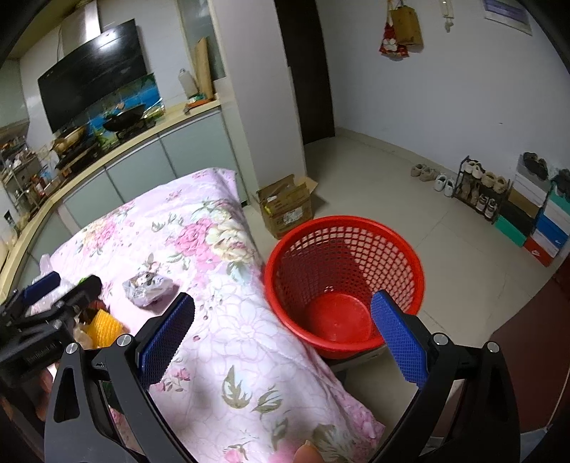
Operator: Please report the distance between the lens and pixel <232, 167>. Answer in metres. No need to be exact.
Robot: About 1.31 metres
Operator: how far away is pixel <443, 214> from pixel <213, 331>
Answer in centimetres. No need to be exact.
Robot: About 151 centimetres
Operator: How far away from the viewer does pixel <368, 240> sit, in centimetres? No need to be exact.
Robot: About 33 centimetres
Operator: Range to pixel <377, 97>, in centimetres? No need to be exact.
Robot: About 160 centimetres
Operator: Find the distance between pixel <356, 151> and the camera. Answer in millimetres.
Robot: About 2087 millimetres
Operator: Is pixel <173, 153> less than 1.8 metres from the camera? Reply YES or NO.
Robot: YES
